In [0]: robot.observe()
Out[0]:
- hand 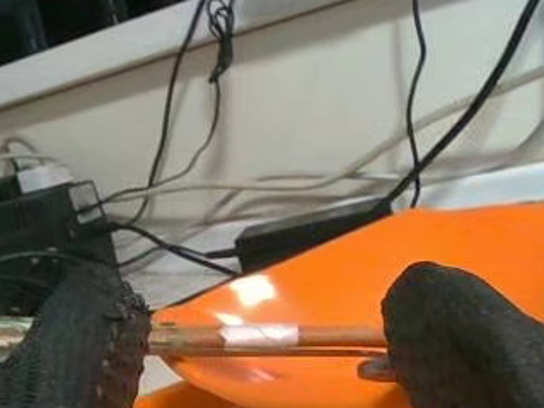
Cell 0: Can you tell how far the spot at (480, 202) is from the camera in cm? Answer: 57.5 cm
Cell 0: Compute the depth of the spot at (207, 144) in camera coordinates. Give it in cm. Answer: 64.6 cm
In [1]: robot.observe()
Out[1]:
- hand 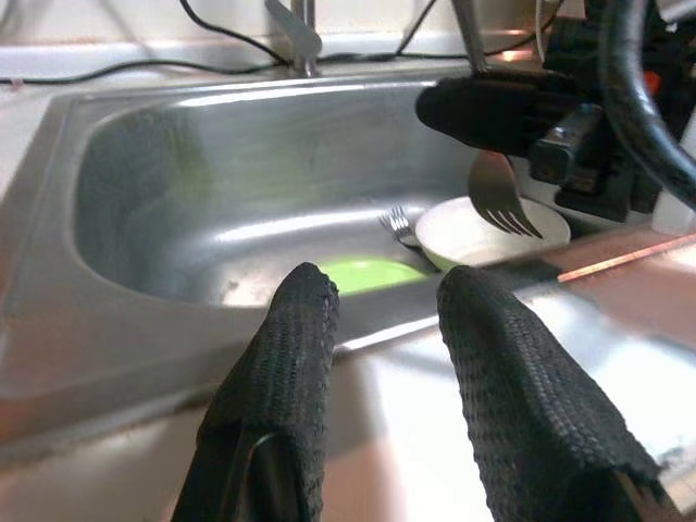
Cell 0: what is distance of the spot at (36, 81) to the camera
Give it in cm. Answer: 67.7 cm
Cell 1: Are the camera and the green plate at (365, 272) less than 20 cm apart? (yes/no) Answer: no
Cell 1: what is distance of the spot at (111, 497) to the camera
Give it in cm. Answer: 10.9 cm
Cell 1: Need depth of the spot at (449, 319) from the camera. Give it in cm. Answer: 9.2 cm
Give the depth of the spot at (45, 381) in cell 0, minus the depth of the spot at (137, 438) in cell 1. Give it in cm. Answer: -5.4 cm
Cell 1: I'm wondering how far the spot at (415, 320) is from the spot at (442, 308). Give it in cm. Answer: 6.4 cm
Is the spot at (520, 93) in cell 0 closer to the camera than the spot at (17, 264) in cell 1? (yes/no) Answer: no
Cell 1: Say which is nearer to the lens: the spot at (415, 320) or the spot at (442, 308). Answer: the spot at (442, 308)
